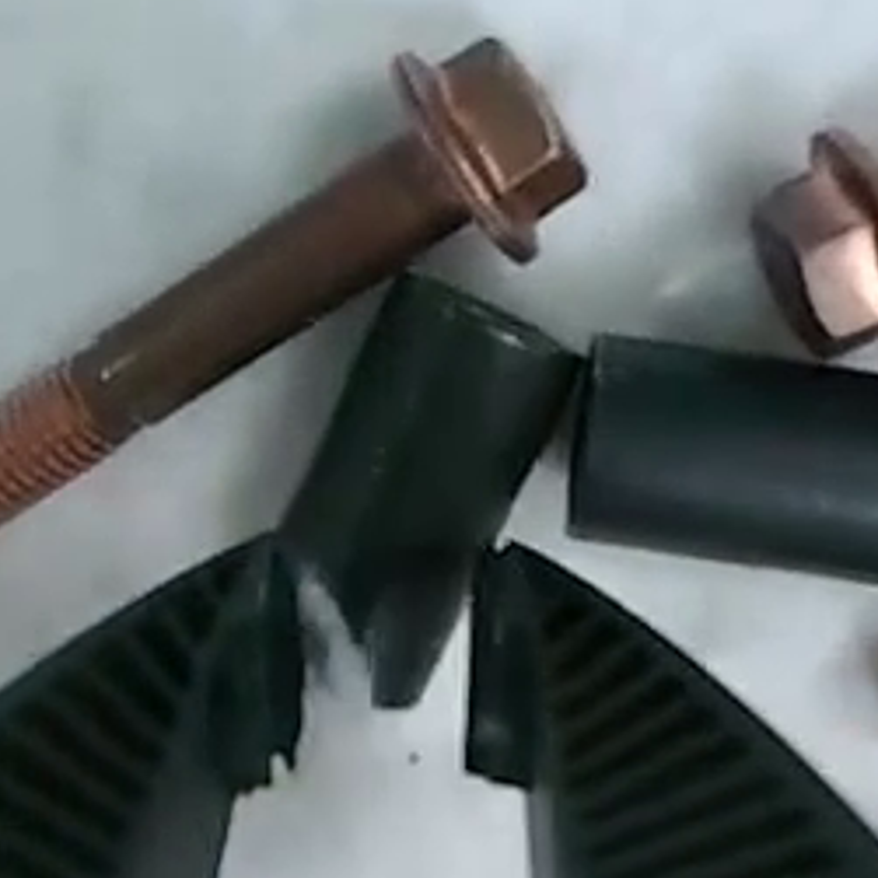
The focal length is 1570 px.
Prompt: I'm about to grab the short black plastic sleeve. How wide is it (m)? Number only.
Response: 0.016

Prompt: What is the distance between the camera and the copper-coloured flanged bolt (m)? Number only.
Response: 0.130

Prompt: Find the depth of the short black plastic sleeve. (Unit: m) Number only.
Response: 0.126

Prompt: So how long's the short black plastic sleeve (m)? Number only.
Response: 0.029

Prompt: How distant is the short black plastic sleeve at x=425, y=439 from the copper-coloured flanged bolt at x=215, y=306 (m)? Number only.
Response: 0.021

